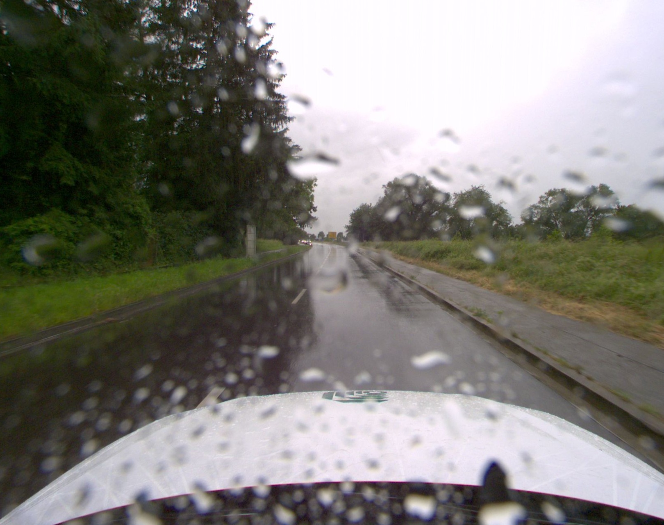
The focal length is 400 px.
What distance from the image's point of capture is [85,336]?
27.3 ft

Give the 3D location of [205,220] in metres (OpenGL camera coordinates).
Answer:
(-8.13, 2.71, -25.88)

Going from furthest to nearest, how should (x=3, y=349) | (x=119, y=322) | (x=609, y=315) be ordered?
(x=119, y=322)
(x=609, y=315)
(x=3, y=349)

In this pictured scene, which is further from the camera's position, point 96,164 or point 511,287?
point 96,164

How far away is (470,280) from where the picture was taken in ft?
45.1

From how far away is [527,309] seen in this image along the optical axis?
8065 millimetres

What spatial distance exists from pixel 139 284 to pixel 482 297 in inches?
345

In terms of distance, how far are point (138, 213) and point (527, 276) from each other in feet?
50.9

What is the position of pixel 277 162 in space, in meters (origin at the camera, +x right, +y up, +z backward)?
(-4.05, 7.45, -29.61)

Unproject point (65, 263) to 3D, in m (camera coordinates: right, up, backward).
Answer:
(-9.01, -0.02, -13.95)

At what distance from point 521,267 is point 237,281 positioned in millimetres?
13046

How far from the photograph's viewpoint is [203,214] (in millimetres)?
27854

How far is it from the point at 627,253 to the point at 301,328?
9160 mm

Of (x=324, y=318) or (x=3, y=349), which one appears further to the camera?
(x=324, y=318)

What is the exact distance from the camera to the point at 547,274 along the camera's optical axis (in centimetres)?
1069

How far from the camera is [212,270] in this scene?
16.8m

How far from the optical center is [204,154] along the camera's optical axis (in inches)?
980

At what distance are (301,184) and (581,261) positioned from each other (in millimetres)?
33057

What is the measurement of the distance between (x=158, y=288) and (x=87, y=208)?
640 cm

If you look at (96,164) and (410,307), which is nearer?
(410,307)

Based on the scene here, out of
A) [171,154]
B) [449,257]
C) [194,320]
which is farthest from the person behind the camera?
[171,154]

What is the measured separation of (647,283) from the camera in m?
7.36

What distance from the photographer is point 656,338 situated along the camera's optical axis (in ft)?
17.5
